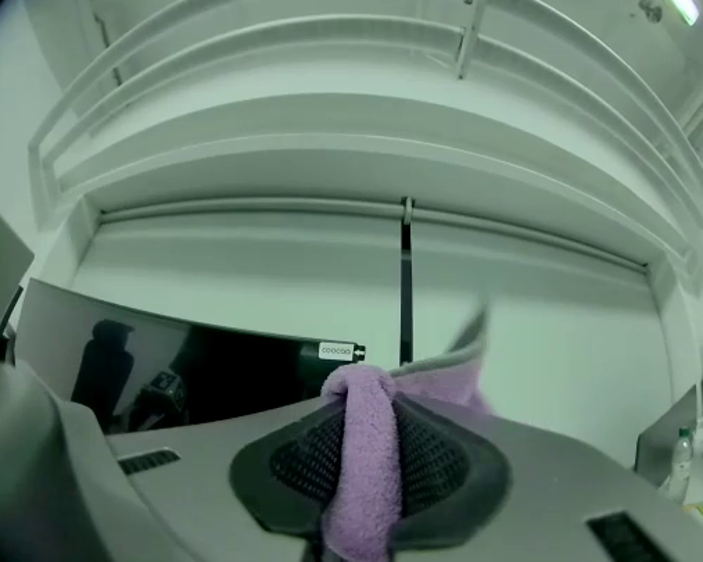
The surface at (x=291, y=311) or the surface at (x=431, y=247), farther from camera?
That's the surface at (x=431, y=247).

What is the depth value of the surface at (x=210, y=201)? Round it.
Approximately 0.78 m.

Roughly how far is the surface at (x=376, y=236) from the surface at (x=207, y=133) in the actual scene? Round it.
About 0.86 m apart.

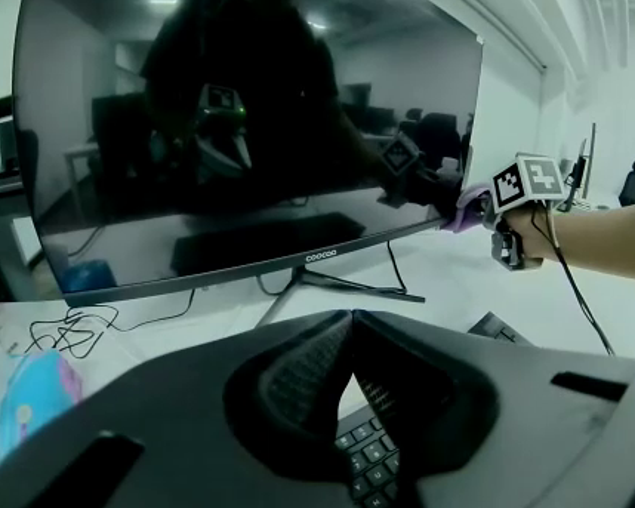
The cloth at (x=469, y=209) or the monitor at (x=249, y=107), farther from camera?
That's the cloth.

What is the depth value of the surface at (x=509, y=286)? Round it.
Approximately 0.37 m.

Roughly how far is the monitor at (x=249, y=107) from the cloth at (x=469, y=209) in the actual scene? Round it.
About 0.42 m apart.

